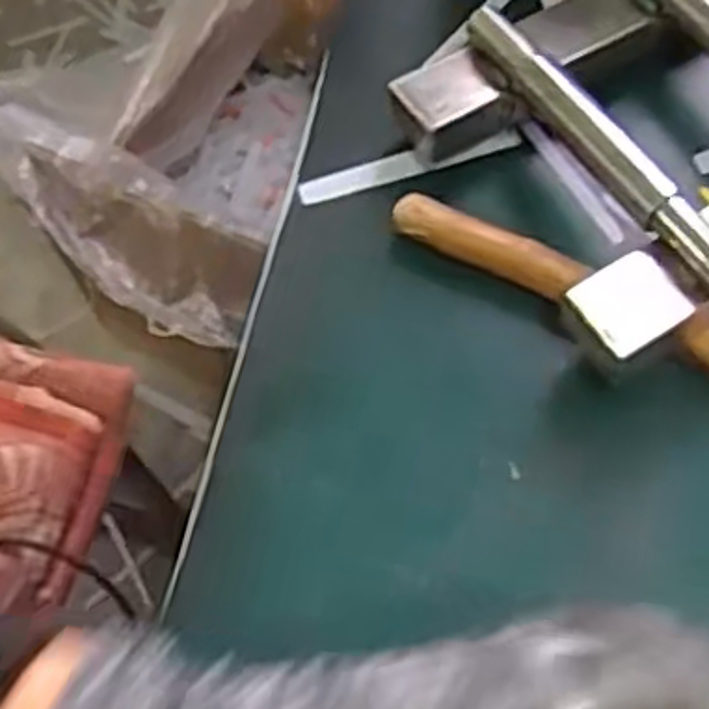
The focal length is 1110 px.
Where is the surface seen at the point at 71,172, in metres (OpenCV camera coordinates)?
(-0.226, -0.149, 0.916)

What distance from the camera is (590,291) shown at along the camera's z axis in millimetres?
453

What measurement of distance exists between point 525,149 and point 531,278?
0.086m

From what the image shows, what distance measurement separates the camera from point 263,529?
1.569ft

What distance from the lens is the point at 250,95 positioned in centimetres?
126.7

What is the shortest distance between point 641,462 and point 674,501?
0.81 inches

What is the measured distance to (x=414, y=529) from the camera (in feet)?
1.535

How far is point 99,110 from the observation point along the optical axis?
100.1cm

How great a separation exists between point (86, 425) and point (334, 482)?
30.8cm

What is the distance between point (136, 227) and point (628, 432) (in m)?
0.526

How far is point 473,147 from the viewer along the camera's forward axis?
0.529 meters

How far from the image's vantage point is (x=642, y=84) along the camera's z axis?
0.553 meters

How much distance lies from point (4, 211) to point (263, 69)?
37.4 centimetres

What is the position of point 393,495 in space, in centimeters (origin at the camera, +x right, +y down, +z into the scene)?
(1.7, 5.7, 47.4)

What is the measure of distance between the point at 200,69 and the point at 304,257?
550mm

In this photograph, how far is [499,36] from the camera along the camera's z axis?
1.645 ft

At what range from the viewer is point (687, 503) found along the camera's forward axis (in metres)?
0.454

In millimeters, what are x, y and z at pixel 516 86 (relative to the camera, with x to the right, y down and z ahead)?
(74, -123, 495)
